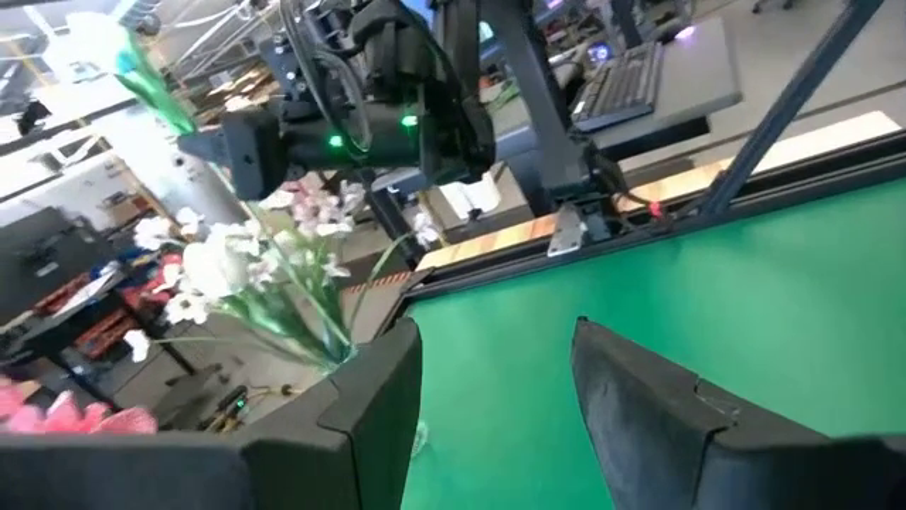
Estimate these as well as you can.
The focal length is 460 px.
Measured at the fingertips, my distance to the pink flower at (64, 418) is 17.6 centimetres.
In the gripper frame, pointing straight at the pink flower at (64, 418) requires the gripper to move down.
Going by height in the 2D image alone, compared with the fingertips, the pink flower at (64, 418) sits lower.
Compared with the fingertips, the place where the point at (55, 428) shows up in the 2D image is lower.
